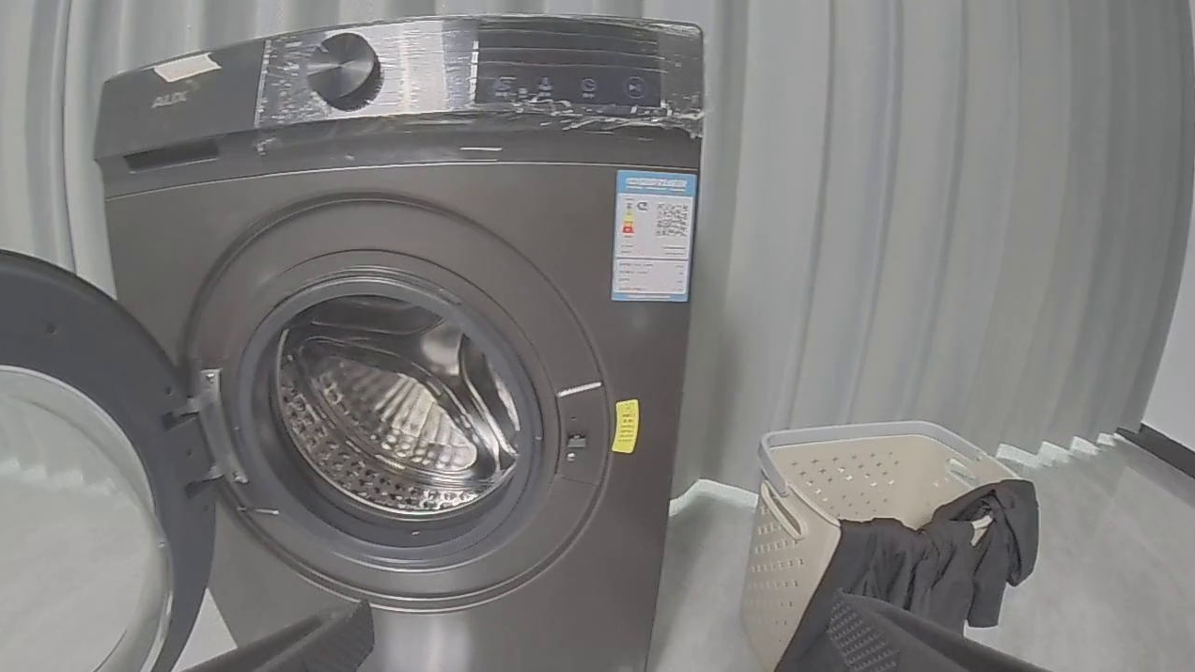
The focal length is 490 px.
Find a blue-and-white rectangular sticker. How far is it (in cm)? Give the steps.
Position in the image: (651, 249)
Endpoints: (649, 301), (657, 172)
Apparent size = √((657 − 649)² + (301 − 172)²) = 129 px
True size ≈ 11.0 cm
Depth = focal length × true size ÷ apparent size = 490 × 11.0 ÷ 129 = 41.8 cm
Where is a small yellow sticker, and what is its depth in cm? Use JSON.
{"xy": [626, 409], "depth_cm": 45.4}
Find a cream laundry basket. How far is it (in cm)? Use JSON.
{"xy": [827, 479], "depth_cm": 77.6}
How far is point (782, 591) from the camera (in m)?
0.640
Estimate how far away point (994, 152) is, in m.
0.936
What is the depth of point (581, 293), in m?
0.419
